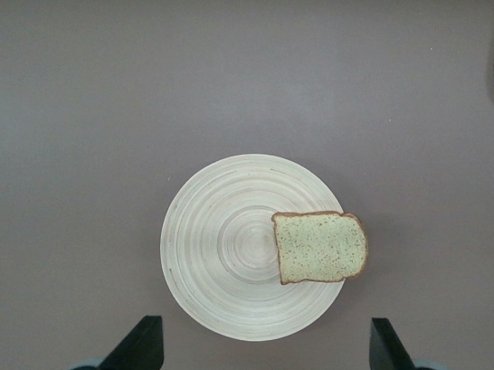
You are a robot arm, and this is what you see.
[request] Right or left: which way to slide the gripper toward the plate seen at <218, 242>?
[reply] left
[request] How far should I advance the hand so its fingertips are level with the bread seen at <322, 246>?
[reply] 37.0 centimetres
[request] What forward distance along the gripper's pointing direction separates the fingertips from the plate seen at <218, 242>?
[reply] 40.5 centimetres
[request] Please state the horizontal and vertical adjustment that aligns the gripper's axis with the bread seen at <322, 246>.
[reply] right 5.9 centimetres, down 5.3 centimetres
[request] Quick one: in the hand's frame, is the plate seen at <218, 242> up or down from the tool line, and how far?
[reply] down 5.6 centimetres
